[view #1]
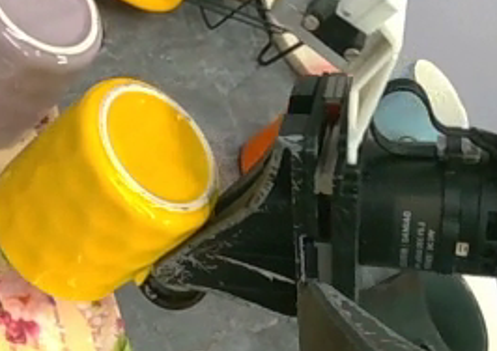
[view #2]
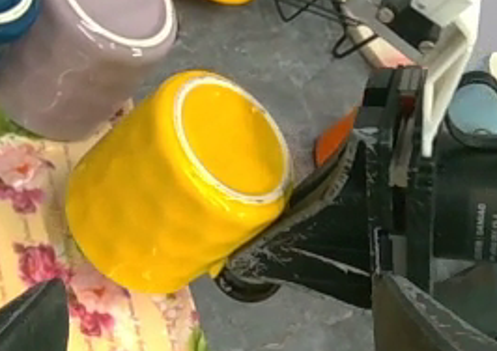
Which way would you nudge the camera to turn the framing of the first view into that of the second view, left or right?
left
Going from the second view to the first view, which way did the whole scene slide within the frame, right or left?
left
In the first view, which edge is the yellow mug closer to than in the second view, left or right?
left
